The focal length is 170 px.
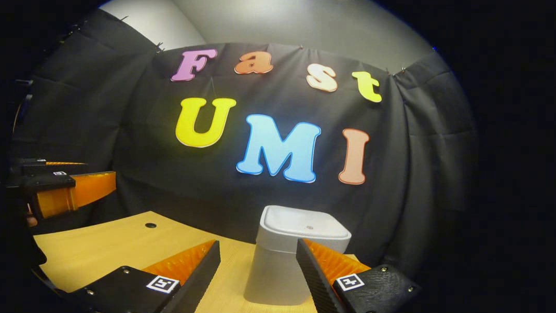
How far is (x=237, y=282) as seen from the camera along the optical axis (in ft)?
1.138

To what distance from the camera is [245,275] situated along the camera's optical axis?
1.287 ft

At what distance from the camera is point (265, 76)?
0.735 metres

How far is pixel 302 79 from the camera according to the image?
2.442 feet

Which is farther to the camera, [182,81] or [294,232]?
[182,81]

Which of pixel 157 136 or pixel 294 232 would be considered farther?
pixel 157 136

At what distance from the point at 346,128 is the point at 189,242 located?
2.874ft

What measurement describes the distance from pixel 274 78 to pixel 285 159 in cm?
45.8

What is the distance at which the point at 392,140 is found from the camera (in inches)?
28.60

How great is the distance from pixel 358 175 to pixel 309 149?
0.884 ft

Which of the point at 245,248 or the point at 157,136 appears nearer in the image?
the point at 245,248

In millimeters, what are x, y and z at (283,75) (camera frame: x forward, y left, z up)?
(741, -38, 466)

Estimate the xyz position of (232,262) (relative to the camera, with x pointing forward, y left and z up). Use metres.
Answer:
(0.445, 0.151, -0.416)

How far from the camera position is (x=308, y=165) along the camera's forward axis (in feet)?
2.250

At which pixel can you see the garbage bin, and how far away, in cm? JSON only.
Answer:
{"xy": [290, 255], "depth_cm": 25.8}

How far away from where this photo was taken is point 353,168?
27.65 inches

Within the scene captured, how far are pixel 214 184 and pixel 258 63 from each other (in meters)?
0.719

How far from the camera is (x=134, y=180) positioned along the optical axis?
62.0cm
